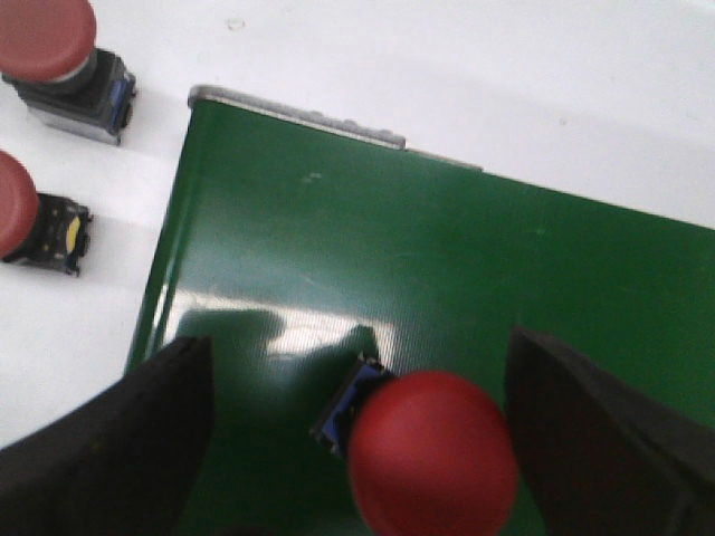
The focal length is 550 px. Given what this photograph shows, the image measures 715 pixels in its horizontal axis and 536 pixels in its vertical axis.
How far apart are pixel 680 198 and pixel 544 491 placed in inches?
10.56

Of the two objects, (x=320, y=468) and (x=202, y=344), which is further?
(x=320, y=468)

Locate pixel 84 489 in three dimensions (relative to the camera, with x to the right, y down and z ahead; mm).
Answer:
(-35, 31, 70)

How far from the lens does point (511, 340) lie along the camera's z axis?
0.398ft

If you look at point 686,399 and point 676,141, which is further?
point 676,141

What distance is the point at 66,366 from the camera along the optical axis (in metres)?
0.238

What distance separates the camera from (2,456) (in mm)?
69

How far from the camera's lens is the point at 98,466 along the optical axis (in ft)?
0.242

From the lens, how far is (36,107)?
0.223 metres

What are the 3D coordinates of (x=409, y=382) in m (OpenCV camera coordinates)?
(0.011, 0.031, 0.123)

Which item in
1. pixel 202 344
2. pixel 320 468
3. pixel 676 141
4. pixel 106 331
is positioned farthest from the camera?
pixel 676 141

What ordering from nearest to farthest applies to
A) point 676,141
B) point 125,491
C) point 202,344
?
point 125,491, point 202,344, point 676,141

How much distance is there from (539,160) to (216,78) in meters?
0.174

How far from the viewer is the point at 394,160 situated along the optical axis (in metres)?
0.207

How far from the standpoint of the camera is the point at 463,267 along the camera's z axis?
207mm

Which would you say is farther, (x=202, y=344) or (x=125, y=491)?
(x=202, y=344)

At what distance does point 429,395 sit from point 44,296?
19.5 centimetres

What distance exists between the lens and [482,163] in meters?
0.291

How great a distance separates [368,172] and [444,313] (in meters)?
0.060

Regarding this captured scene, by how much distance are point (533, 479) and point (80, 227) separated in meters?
0.194

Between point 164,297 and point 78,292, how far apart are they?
81 millimetres

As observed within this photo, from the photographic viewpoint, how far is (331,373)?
7.58 inches

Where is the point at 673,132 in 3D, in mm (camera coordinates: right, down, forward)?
(182, -64, 319)
